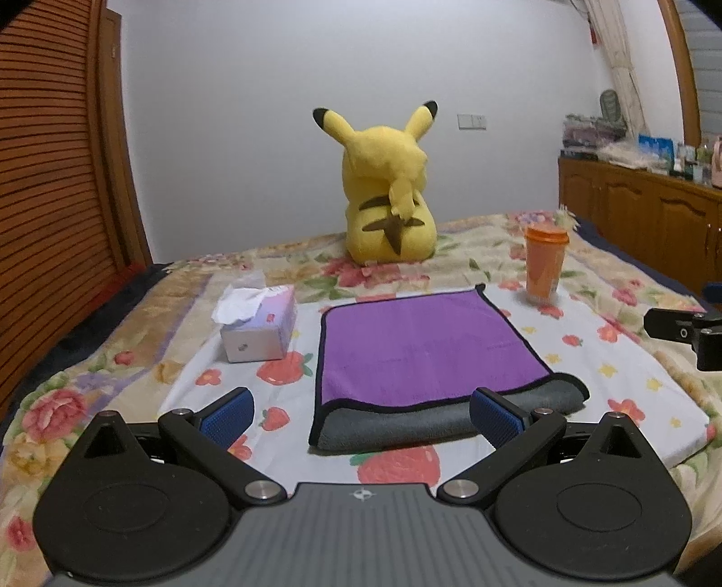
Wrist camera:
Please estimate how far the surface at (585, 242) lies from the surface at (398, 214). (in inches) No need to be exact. 26 inches or so.
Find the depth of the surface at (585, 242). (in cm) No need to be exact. Close to 90 centimeters.
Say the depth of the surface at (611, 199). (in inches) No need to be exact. Maybe 52 inches.
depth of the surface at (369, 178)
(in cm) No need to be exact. I'd say 78 centimeters.
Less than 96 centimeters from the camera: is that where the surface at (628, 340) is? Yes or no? yes
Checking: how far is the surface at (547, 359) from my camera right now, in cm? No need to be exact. Close to 41 centimeters.
